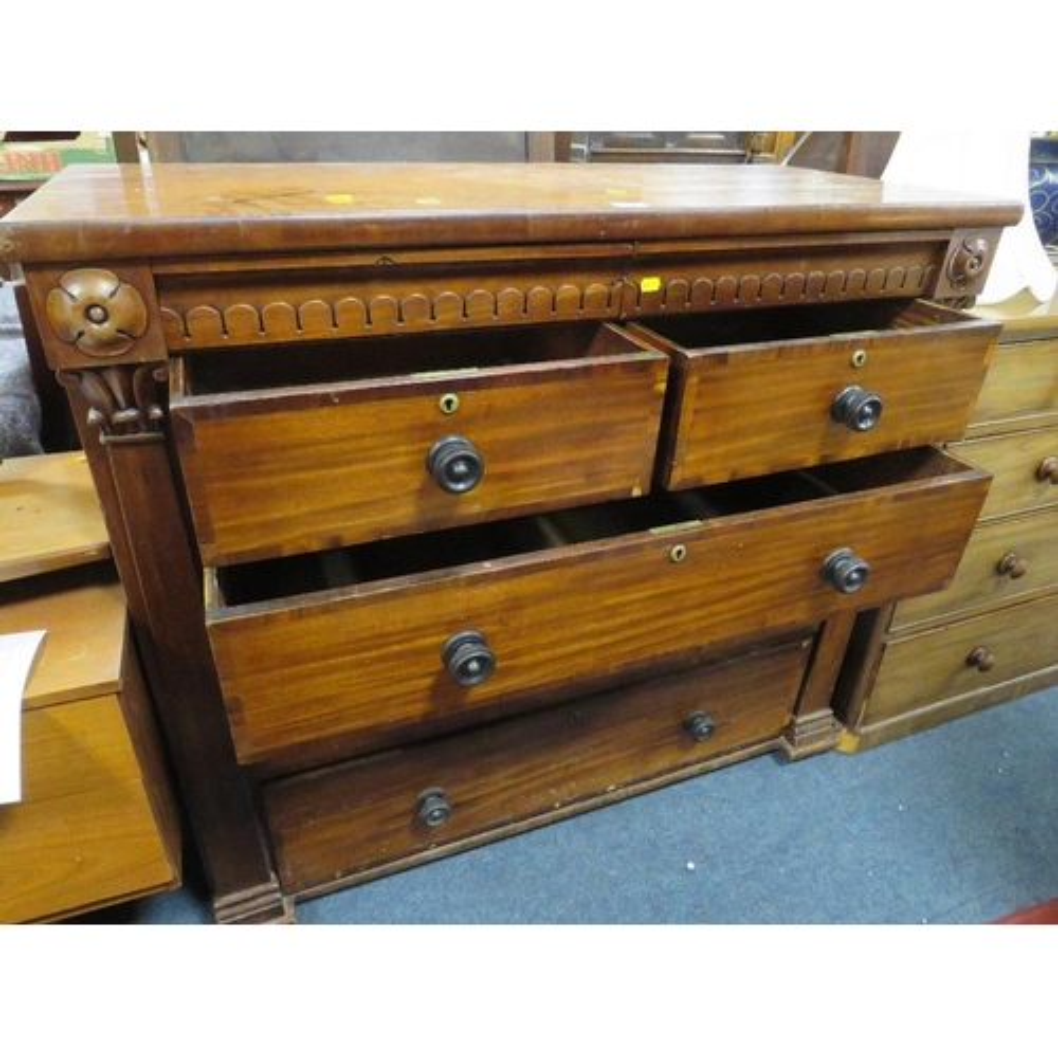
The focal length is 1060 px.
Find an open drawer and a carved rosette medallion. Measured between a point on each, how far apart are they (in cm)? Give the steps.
Open drawer: at (570, 595), depth: about 119.1 cm
Carved rosette medallion: at (96, 312), depth: about 99.3 cm
Difference in the image plane: about 53.1 cm
Depth difference = 119.1 - 99.3 = 19.8 cm
Total distance = sqrt(difference in the image plane^2 + depth difference^2) = sqrt(53.1^2 + 19.8^2) = 56.7 cm
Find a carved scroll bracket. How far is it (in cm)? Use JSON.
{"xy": [123, 400], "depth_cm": 104.8}
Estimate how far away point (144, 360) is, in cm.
102.6
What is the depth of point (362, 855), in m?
1.464
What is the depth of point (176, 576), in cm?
116.3
